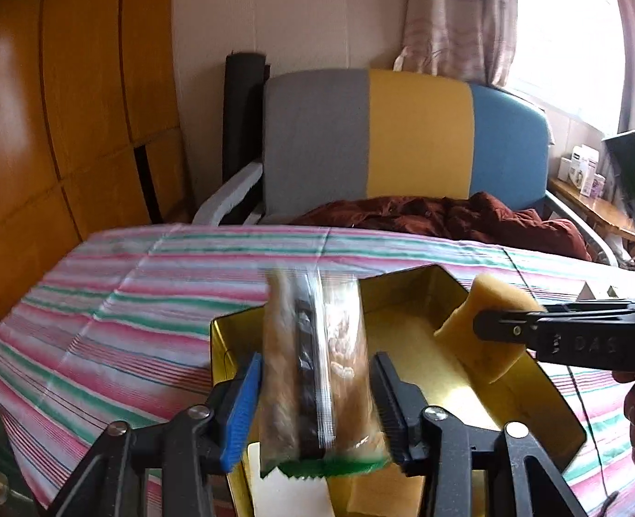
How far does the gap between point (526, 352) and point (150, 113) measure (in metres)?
1.373

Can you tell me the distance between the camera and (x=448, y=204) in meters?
0.861

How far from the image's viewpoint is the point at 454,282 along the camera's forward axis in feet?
1.011

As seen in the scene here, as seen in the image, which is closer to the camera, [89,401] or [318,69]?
[89,401]

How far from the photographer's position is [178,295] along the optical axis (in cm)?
38.3

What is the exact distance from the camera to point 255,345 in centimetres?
30.2

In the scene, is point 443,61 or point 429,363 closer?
point 429,363

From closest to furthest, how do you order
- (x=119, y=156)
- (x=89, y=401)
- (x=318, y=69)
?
1. (x=89, y=401)
2. (x=119, y=156)
3. (x=318, y=69)

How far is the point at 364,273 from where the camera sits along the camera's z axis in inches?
16.20

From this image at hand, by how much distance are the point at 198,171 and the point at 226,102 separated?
1.458 feet

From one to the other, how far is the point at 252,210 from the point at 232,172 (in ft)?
0.604

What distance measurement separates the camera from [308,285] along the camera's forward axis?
127mm

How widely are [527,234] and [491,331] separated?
0.637 m

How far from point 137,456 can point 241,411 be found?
0.128 ft

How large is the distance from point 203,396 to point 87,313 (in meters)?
0.285

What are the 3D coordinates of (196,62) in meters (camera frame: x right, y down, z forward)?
(-0.565, -0.953, 1.031)

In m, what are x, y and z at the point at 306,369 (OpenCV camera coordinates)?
(-0.004, 0.044, 0.106)

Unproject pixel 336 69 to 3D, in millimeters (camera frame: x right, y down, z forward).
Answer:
(71, -694, 871)

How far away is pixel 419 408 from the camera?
78 mm

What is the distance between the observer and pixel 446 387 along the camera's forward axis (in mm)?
248

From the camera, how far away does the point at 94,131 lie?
660mm

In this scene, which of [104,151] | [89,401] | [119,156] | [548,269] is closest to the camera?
[89,401]
